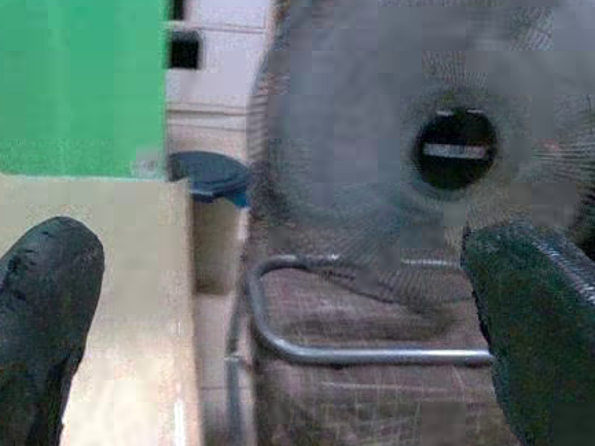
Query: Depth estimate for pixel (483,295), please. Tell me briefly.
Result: Pixel (483,295) has a depth from the camera of 3.8 in.
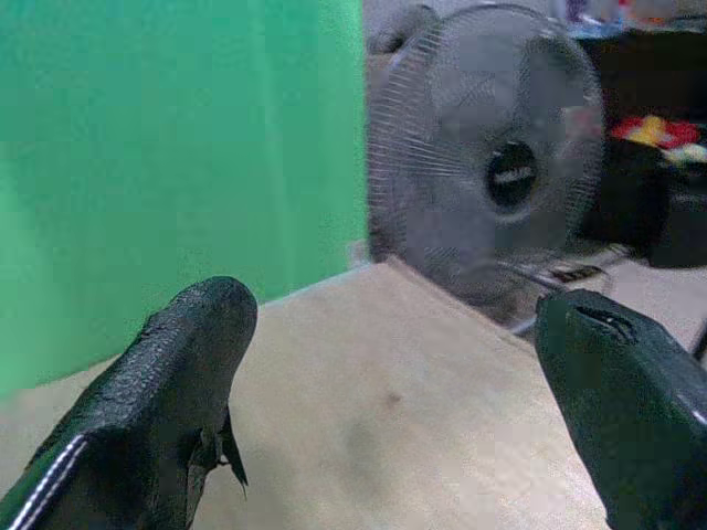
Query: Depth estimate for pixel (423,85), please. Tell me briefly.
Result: Pixel (423,85) has a depth from the camera of 23.4 in.
